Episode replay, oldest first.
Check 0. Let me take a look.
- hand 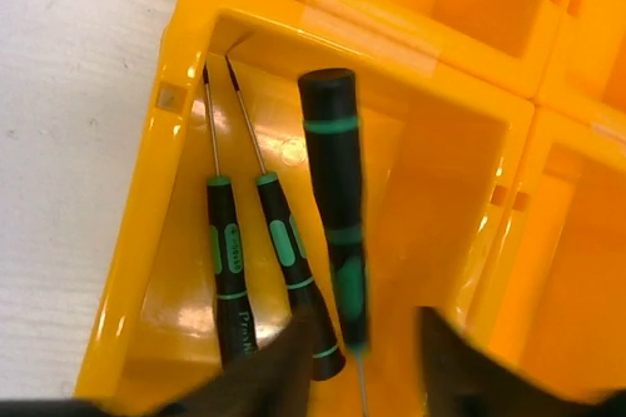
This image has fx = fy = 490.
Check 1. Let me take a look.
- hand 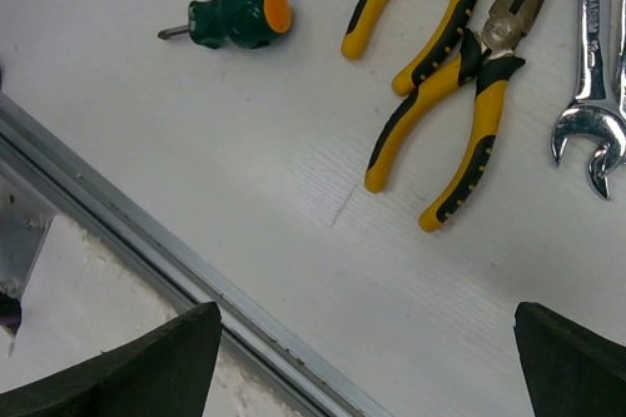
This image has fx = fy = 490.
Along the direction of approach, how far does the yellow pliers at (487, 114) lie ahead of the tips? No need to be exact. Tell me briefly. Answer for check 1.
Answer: 12 centimetres in the pointing direction.
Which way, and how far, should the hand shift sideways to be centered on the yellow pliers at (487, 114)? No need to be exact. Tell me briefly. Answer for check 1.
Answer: I'd say 6 centimetres to the right.
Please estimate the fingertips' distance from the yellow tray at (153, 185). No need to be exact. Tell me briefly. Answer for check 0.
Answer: Looks like 7 centimetres.
